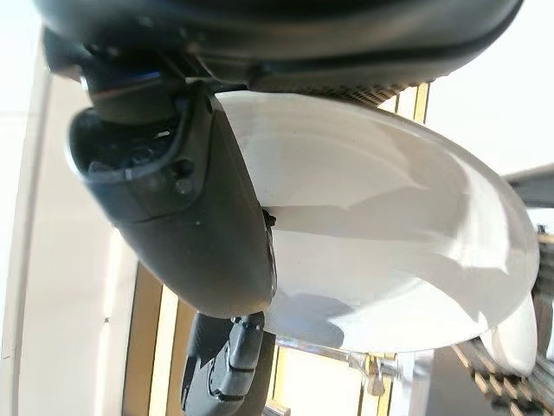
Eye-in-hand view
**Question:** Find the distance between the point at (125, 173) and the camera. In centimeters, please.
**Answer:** Estimated at 5 centimeters.

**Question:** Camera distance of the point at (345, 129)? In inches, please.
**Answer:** Its depth is about 3 inches.

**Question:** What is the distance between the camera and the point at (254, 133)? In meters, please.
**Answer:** Close to 0.08 meters.

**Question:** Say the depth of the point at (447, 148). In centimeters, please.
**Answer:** About 9 centimeters.

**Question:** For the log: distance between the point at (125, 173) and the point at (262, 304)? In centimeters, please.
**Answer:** About 7 centimeters apart.

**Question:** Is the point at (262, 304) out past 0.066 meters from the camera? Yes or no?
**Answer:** Yes.

